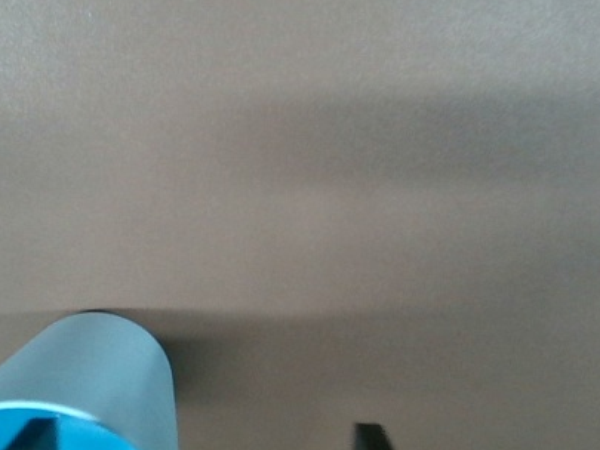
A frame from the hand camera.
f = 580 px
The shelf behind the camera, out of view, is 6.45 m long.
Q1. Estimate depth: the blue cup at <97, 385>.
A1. 152 millimeters

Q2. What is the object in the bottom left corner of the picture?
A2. A blue cup-like cylinder

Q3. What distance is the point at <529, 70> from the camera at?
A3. 209 millimeters

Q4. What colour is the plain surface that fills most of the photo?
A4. Greyish brown

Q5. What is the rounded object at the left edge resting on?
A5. The rounded object is on a plain, greyish-brown surface.

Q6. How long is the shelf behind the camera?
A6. 6.45 m

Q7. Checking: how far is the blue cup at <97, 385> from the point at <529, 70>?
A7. 176 millimeters

